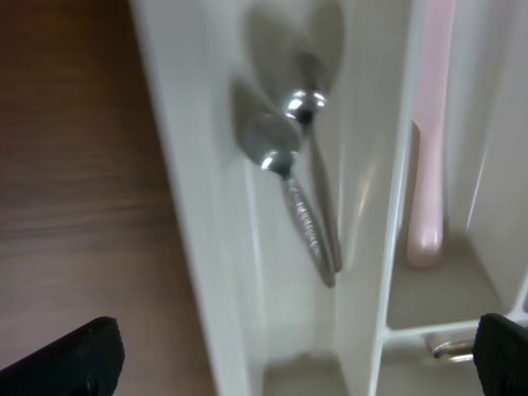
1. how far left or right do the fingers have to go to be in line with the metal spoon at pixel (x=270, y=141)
To be in line with the metal spoon at pixel (x=270, y=141), the fingertips should slide 14 millimetres left.
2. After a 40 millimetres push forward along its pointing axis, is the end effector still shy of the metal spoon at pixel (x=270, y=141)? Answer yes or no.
Yes.
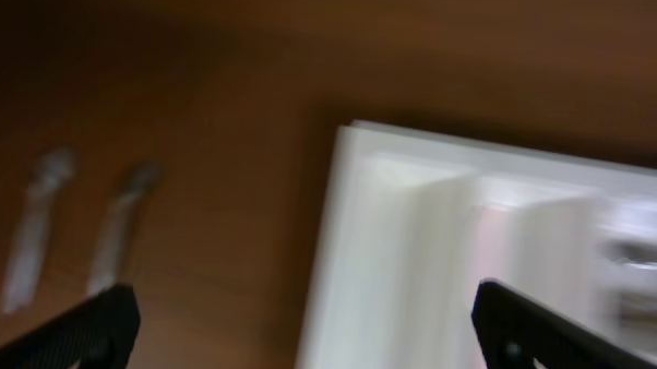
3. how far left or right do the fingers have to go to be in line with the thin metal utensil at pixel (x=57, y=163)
To be in line with the thin metal utensil at pixel (x=57, y=163), the fingertips should slide 230 millimetres left.
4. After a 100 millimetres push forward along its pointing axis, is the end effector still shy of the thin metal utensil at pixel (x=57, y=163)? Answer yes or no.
Yes.
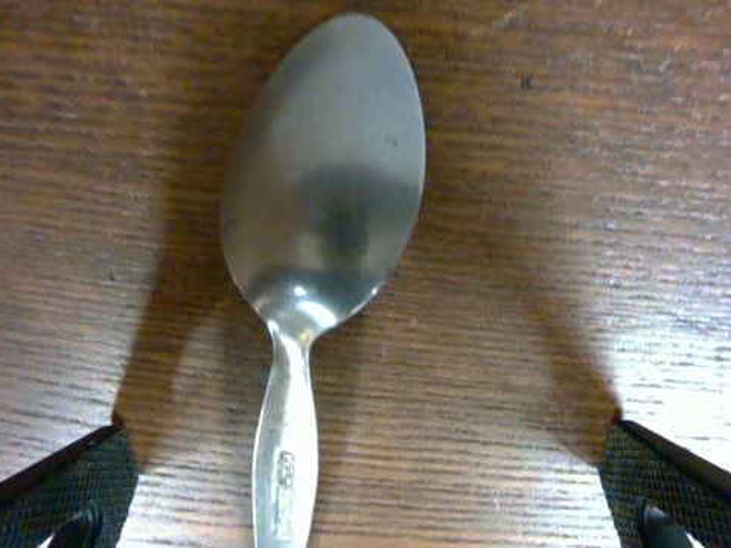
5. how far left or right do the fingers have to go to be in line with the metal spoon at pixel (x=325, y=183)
To be in line with the metal spoon at pixel (x=325, y=183), the fingertips should slide 6 millimetres left.
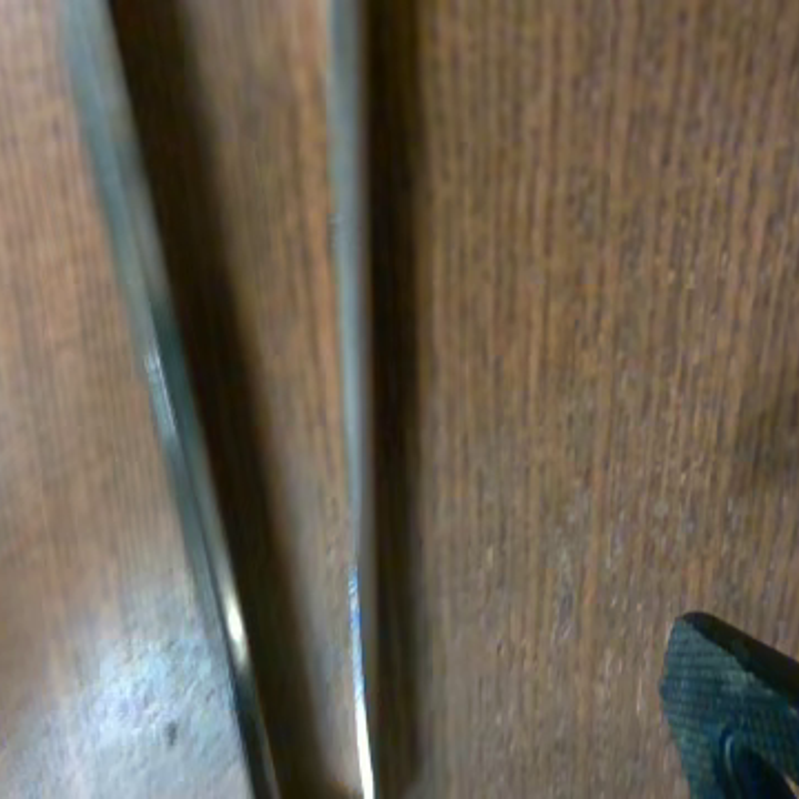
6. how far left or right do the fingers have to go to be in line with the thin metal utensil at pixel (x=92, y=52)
To be in line with the thin metal utensil at pixel (x=92, y=52), the fingertips should slide 31 millimetres left.
